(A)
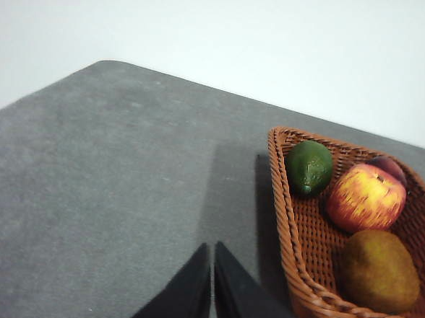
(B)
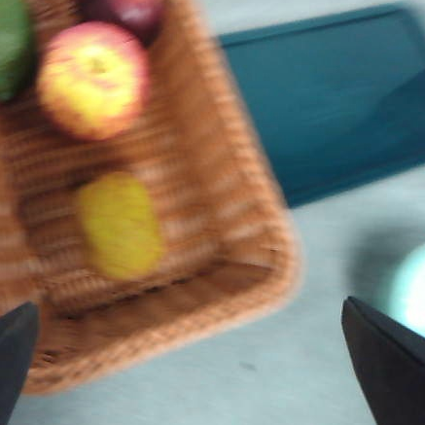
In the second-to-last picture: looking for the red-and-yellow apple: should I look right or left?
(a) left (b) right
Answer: b
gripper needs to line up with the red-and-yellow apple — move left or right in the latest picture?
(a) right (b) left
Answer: b
